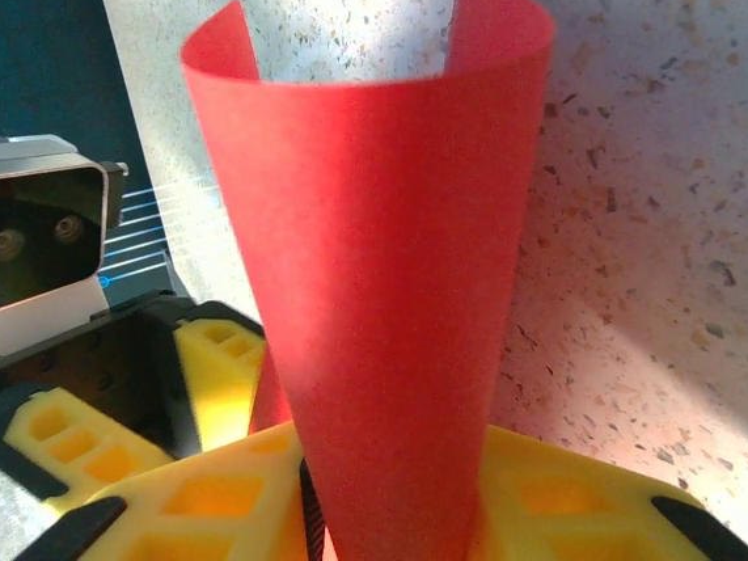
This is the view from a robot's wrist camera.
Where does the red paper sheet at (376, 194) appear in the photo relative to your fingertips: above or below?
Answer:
Above.
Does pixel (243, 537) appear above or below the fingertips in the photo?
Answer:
Below.
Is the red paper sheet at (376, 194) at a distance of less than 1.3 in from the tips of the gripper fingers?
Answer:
Nope.
